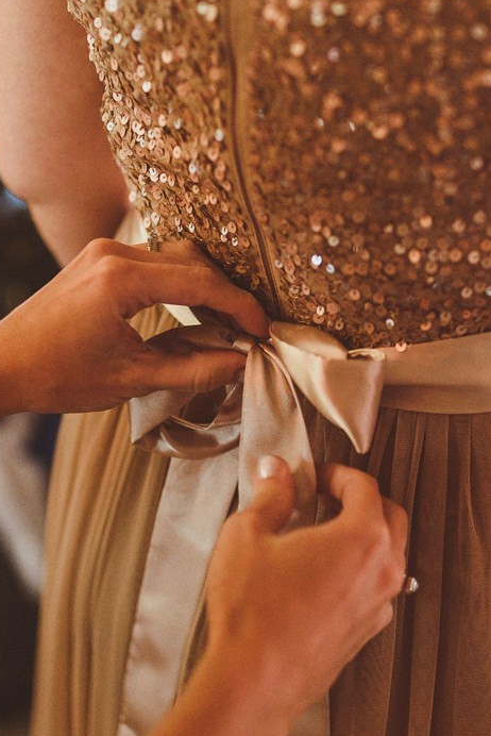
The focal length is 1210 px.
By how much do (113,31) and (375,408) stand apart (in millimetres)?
269

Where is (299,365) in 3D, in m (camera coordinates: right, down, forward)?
(0.03, 0.00, 0.73)

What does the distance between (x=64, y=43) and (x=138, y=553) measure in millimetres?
372

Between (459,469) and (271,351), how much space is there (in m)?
0.14

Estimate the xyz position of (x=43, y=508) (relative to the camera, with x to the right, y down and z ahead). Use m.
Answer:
(-0.31, 0.22, 1.88)

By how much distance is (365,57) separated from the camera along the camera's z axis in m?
0.59

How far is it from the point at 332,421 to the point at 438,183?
0.63ft

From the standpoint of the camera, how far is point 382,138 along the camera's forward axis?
2.03 ft

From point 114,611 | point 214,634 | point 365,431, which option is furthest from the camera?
point 114,611

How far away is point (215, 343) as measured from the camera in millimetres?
788

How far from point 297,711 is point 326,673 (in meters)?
0.03

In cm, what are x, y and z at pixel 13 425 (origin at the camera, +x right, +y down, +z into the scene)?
(-35, 9, 184)

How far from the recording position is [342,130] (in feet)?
2.04

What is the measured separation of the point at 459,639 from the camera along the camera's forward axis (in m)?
0.78

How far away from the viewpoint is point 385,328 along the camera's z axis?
73 centimetres

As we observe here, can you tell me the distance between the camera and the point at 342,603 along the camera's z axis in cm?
64

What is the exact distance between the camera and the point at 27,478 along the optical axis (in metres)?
1.87

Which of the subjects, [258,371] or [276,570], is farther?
[258,371]

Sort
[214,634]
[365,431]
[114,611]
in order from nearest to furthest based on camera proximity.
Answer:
1. [214,634]
2. [365,431]
3. [114,611]

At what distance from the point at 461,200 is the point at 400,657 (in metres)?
0.32

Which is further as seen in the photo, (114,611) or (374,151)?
(114,611)

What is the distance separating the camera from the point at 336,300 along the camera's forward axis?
0.72 meters

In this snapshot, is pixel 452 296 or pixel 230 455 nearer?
pixel 452 296
